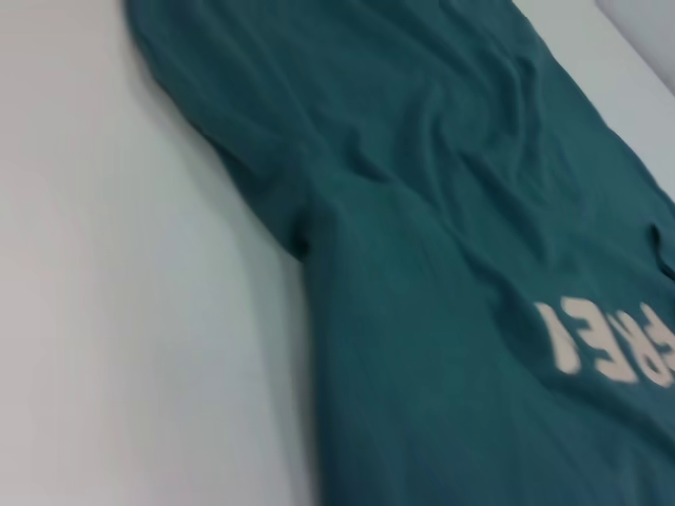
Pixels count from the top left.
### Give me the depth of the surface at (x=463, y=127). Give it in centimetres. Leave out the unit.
45.4

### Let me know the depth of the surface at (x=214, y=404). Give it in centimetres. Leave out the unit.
21.3

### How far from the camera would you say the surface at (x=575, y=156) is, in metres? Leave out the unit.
0.537

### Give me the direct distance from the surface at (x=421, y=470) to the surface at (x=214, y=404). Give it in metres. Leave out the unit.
0.075

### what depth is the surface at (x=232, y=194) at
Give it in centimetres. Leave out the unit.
28.5

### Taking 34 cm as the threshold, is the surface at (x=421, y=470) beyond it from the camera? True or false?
false

